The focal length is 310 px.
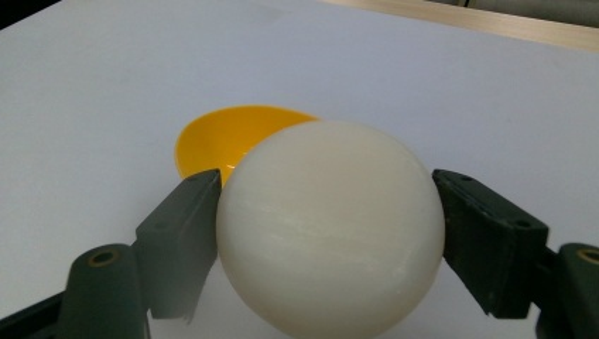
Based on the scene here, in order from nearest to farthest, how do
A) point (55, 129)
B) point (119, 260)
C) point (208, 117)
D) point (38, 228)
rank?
point (119, 260)
point (208, 117)
point (38, 228)
point (55, 129)

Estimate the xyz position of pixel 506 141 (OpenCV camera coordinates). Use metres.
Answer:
(0.150, -0.020, 0.221)

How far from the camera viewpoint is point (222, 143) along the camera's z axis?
187mm

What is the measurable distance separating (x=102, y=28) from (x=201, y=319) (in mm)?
377

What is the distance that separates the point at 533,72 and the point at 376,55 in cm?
13.3

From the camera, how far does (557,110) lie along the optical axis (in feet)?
0.768

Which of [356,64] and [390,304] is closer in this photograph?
[390,304]

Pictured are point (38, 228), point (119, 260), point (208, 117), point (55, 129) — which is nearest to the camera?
point (119, 260)

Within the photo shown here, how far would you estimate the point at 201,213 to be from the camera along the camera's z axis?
0.253 ft

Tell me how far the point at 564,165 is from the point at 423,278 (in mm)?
205

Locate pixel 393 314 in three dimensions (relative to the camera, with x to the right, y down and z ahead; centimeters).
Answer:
(2.0, 3.1, 6.6)

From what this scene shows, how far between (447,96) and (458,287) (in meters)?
0.156

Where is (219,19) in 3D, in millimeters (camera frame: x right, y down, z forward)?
(-94, -177, 361)

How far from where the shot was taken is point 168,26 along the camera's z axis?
1.187 ft

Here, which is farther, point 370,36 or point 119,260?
point 370,36

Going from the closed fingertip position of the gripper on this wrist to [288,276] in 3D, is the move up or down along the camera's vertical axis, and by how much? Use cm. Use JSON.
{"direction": "down", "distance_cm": 1.6}

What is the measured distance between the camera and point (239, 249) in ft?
0.237

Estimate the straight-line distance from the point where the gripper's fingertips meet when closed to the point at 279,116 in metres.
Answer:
0.082

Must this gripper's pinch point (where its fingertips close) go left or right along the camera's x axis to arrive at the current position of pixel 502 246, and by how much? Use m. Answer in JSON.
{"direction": "right", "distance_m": 0.035}

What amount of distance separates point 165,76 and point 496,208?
1.015 ft

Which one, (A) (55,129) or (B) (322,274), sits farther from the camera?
(A) (55,129)

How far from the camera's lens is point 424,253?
7.0 centimetres

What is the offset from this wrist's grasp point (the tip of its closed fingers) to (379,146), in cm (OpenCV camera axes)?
(1.3, -1.3, -3.0)

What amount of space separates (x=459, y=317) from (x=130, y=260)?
0.163 metres

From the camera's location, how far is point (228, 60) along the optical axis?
1.017 feet

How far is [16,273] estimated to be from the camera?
0.639 feet

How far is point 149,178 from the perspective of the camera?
0.230m
